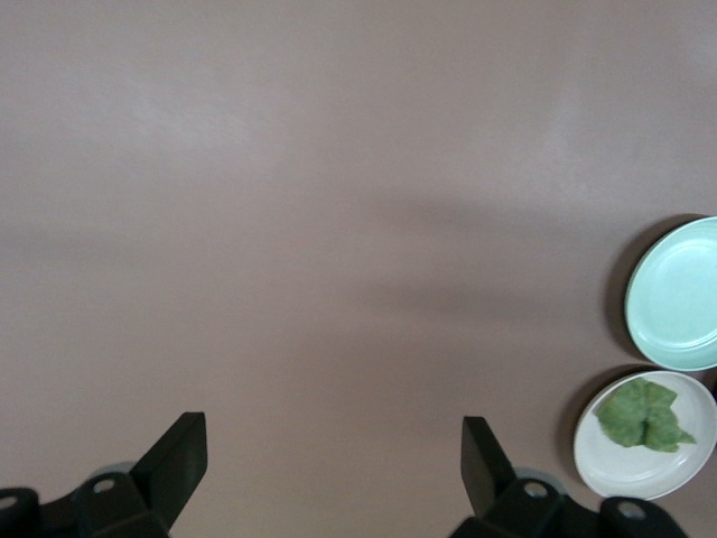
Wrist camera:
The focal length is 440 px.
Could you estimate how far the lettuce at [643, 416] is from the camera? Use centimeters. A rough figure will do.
57 centimeters
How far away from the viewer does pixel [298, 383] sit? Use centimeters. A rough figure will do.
55 centimeters
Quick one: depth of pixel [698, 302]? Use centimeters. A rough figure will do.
55 centimeters
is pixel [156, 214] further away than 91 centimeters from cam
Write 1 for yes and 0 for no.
0
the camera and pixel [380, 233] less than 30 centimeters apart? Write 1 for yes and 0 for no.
0
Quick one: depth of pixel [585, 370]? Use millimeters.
571 millimeters
